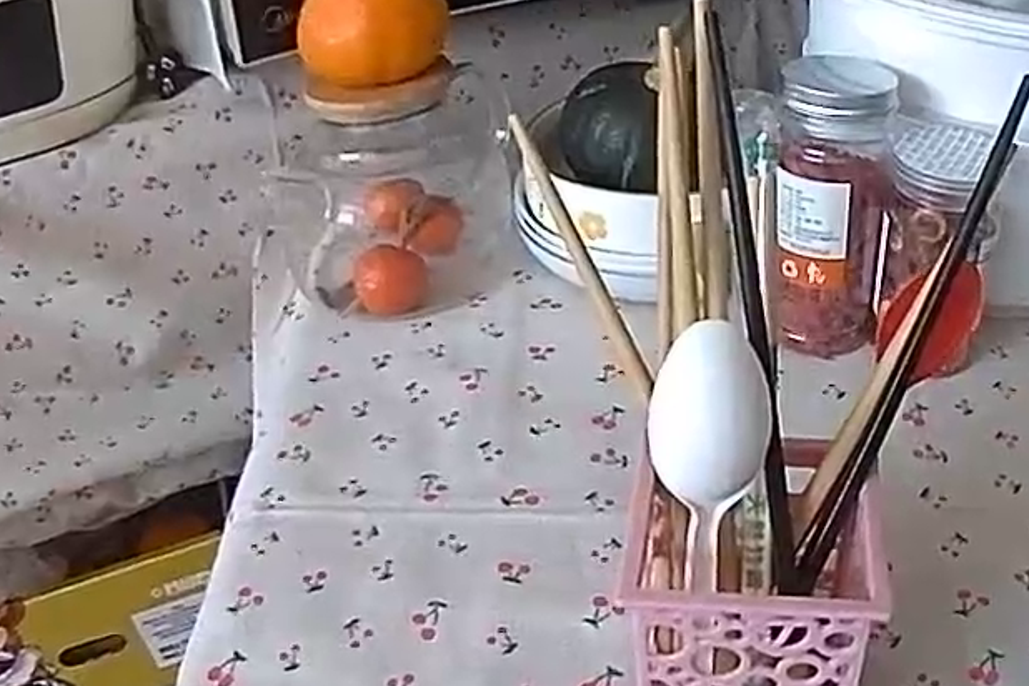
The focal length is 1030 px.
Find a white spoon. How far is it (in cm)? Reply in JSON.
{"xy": [711, 407], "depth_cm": 27.6}
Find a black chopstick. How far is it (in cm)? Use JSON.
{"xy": [823, 533], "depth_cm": 31.7}
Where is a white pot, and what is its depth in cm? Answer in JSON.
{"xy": [971, 7], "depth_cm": 44.8}
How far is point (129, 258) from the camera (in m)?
0.62
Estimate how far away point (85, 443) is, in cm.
63.8
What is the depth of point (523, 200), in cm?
57.3
